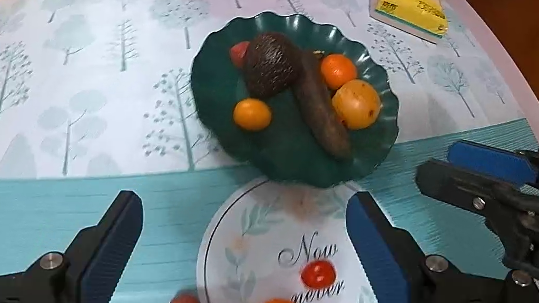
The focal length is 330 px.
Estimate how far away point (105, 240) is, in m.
0.082
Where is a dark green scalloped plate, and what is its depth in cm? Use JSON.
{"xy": [379, 145], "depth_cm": 32.3}
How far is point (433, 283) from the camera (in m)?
0.064
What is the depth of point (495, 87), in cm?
45.0
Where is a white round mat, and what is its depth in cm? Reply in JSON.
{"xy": [257, 239], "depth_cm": 27.1}
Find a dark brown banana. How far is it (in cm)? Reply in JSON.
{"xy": [322, 105], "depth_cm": 31.9}
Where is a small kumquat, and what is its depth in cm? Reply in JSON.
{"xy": [252, 115], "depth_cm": 31.2}
